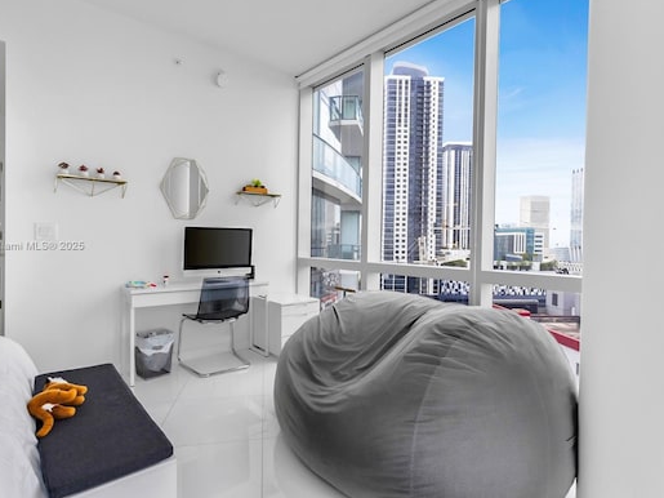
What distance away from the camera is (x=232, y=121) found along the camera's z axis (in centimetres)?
393

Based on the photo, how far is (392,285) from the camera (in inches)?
146

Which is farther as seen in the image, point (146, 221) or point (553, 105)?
point (146, 221)

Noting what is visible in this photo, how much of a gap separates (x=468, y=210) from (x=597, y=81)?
174 cm

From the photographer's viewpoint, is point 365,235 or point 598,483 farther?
point 365,235

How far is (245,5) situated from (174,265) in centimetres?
230

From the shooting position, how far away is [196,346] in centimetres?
378

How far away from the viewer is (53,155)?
9.71ft

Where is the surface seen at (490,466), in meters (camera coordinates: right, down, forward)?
(0.59, 0.81, 1.44)

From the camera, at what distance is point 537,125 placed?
9.03 feet

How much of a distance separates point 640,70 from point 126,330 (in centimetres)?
364

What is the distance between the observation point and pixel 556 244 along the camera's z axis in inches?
105

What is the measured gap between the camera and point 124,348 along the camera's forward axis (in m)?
3.30

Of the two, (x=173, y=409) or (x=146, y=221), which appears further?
(x=146, y=221)

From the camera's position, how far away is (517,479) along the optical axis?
1.45m

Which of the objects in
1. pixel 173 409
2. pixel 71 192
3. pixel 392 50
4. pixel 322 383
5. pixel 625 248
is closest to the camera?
pixel 625 248

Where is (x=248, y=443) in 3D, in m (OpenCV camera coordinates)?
(-0.47, 1.09, 2.18)

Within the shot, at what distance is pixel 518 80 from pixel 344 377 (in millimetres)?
2444

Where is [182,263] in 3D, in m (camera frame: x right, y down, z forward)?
(-1.42, 0.14, 3.66)

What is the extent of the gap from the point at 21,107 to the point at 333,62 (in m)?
2.68

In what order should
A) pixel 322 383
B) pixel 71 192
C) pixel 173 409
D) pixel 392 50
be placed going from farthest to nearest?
pixel 392 50 → pixel 71 192 → pixel 173 409 → pixel 322 383

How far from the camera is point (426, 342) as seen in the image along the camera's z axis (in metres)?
1.73

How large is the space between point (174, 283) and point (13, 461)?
2.59 metres
